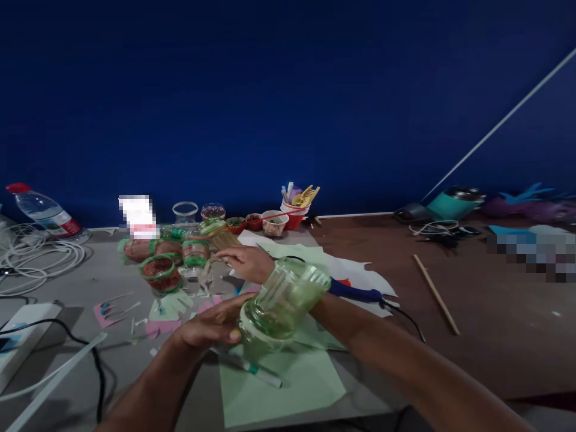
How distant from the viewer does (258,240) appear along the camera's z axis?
0.511m

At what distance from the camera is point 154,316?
0.300 meters

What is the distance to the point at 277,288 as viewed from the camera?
0.207 meters

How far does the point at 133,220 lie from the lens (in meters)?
0.407

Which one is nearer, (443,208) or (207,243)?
(207,243)

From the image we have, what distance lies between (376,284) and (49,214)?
76.9cm

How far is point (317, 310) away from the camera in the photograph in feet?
0.918

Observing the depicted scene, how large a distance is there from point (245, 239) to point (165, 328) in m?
0.293

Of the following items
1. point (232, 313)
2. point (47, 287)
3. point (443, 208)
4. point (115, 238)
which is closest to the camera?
point (232, 313)

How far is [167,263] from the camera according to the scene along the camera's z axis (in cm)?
35.6

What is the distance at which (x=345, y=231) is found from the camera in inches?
24.39

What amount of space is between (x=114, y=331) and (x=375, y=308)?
0.477m

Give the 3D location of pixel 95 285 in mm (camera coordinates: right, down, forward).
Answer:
(-408, 203, 317)

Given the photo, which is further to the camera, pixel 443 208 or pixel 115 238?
pixel 443 208

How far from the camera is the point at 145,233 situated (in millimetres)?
424

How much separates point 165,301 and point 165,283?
0.059 meters

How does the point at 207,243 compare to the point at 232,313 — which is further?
the point at 207,243

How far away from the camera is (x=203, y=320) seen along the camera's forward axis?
231mm

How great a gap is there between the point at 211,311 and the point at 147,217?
35.8cm

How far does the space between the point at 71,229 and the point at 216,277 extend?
16.81 inches

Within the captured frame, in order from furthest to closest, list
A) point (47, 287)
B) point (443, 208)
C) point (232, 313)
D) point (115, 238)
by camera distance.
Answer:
point (443, 208) → point (115, 238) → point (47, 287) → point (232, 313)

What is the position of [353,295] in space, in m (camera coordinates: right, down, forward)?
(0.121, 0.208, 0.423)

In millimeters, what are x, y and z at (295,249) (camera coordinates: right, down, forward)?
(13, 114, 513)
